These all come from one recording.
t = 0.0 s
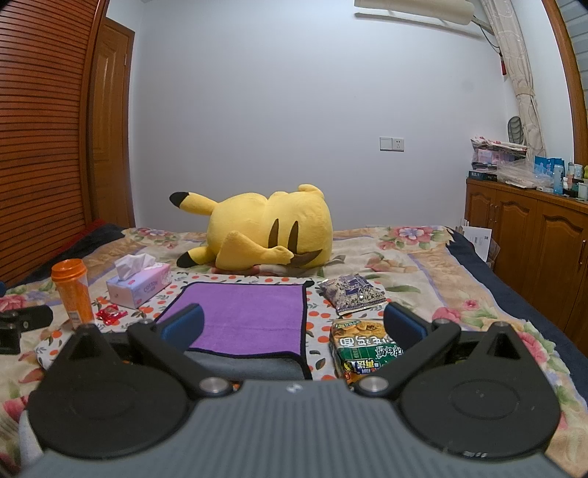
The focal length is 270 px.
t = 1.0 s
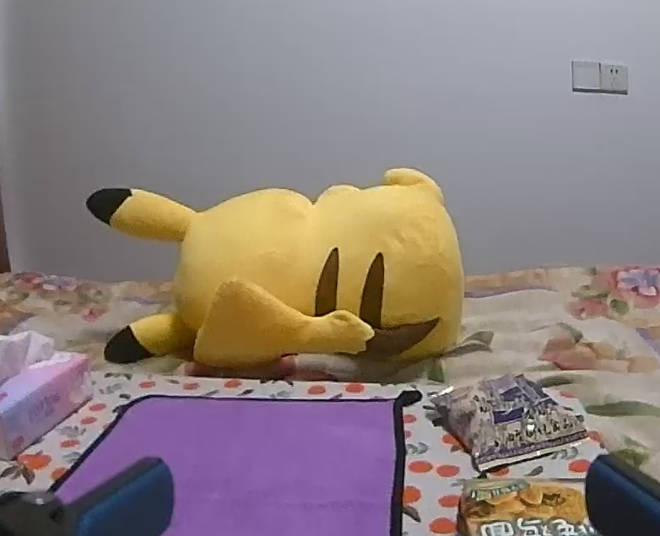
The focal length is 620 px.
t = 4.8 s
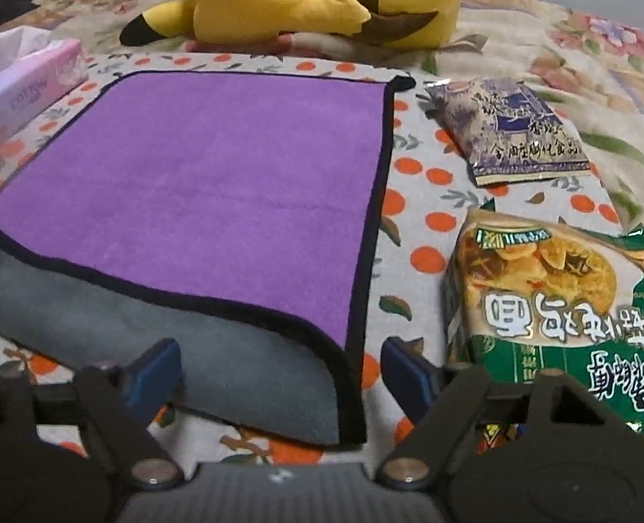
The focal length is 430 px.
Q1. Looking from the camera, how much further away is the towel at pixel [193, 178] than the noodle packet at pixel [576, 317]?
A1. About 0.11m.

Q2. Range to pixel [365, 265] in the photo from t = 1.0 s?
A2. About 0.76m.

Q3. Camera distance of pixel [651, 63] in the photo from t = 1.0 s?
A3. About 1.60m.

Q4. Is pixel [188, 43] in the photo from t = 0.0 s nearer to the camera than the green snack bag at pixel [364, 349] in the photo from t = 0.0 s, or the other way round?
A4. The green snack bag at pixel [364, 349] in the photo from t = 0.0 s.

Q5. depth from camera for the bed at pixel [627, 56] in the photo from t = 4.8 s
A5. About 0.56m.

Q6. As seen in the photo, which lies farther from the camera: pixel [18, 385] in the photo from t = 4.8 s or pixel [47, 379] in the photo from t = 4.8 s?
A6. Pixel [47, 379] in the photo from t = 4.8 s.

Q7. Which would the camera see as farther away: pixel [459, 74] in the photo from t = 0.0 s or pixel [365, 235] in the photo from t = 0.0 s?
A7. Pixel [459, 74] in the photo from t = 0.0 s.

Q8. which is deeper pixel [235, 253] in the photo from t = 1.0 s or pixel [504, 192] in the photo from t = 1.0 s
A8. Pixel [504, 192] in the photo from t = 1.0 s.

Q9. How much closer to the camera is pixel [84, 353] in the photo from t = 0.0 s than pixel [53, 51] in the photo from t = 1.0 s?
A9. 1.82m.

